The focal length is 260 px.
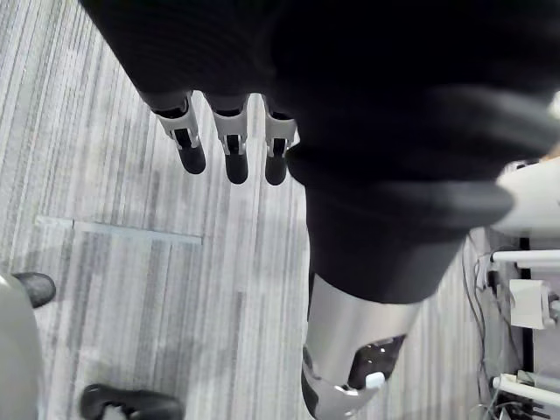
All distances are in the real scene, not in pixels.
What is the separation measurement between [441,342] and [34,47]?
1.601m

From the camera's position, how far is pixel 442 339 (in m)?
1.165

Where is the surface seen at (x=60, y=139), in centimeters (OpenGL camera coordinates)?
(-44.1, 15.2, -51.3)

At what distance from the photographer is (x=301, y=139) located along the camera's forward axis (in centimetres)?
6.9

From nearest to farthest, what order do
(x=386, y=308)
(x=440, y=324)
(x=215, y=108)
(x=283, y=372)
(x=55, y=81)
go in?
(x=386, y=308) < (x=215, y=108) < (x=55, y=81) < (x=283, y=372) < (x=440, y=324)

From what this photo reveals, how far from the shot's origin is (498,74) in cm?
4.4

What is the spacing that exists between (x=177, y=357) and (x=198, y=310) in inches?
4.17

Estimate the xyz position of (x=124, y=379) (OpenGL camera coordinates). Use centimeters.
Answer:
(-33.2, -32.9, -53.9)

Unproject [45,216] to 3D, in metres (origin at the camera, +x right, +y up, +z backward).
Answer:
(-0.455, 0.002, -0.496)

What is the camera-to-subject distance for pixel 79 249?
1.698 ft

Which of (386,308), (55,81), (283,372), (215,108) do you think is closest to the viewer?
(386,308)

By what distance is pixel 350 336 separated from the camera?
0.084m

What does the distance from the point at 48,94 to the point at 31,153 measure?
122mm

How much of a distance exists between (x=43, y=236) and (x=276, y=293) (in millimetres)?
518

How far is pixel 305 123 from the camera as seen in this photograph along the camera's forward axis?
6.2 centimetres

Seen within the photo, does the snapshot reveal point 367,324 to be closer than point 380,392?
Yes

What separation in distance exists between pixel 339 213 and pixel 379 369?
0.211ft

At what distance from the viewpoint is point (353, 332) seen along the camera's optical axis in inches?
3.26

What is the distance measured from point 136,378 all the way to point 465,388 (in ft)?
4.683

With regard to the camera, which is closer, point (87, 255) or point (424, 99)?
point (424, 99)

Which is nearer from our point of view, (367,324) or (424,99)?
(424,99)

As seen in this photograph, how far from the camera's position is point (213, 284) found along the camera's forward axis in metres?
0.643

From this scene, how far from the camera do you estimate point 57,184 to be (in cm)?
50.7
